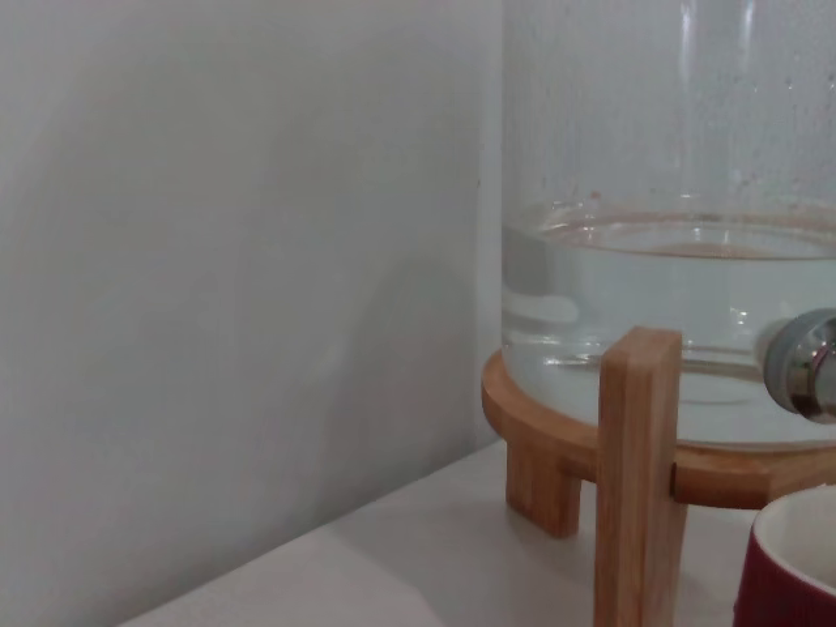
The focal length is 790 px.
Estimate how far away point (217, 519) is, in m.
0.358
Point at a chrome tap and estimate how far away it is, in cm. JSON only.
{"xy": [810, 367], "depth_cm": 22.0}
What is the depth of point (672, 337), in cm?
22.4
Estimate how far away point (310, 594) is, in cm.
33.9
